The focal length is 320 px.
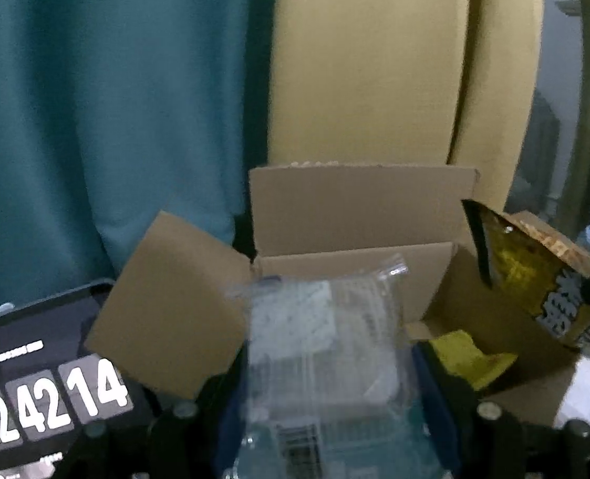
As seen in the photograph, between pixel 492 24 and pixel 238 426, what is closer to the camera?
pixel 238 426

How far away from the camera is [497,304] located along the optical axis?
0.310 m

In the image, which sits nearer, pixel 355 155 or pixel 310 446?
pixel 310 446

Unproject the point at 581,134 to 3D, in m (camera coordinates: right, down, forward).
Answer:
(0.980, -0.409, 0.751)

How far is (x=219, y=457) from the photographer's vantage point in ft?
0.216

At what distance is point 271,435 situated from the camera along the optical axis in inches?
3.16

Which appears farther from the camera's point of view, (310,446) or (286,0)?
(286,0)

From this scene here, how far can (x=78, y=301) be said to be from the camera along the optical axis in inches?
9.31

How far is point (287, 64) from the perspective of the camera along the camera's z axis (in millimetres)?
267

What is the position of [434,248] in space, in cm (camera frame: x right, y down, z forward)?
(18.1, 1.0, 39.3)

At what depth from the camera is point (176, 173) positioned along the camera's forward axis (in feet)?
0.966

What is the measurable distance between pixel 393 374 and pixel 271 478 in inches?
1.94

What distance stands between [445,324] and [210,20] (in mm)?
478

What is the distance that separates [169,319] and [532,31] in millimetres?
443

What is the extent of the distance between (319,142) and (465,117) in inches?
6.44

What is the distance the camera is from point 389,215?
1.172ft

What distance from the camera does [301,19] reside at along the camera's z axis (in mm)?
244
